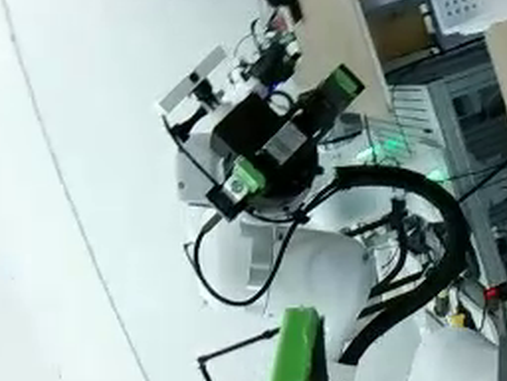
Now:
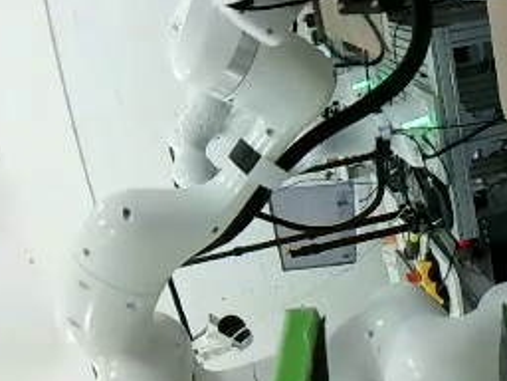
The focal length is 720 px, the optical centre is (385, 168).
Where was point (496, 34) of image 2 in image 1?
[499, 63]
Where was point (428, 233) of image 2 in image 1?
[456, 286]
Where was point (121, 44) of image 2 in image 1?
[120, 150]
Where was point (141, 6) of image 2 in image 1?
[135, 110]
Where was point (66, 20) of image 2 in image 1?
[62, 134]
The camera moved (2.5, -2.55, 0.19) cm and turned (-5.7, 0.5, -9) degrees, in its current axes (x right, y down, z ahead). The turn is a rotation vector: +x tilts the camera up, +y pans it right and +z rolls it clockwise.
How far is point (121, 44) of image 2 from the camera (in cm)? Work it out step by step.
Match in image 1: (120, 150)
Lens distortion: too large to triangulate
Estimated depth ≈ 428.3 cm
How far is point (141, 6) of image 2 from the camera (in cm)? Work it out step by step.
Match in image 1: (135, 110)
Lens distortion: too large to triangulate
Estimated depth ≈ 426.2 cm
